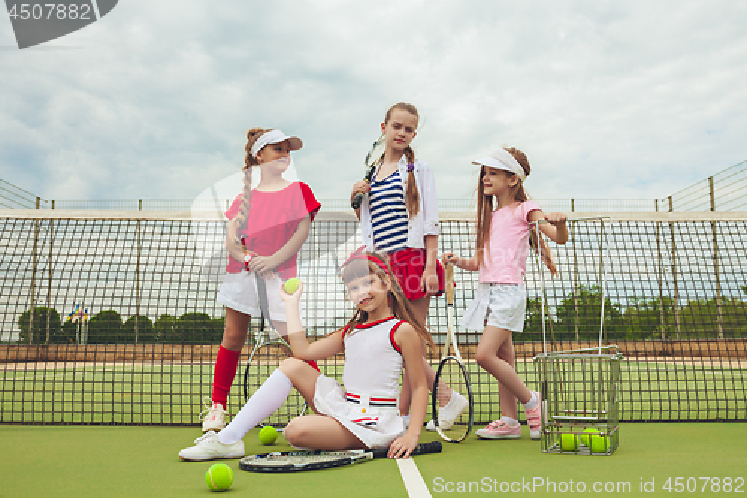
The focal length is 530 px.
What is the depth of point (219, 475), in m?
1.883
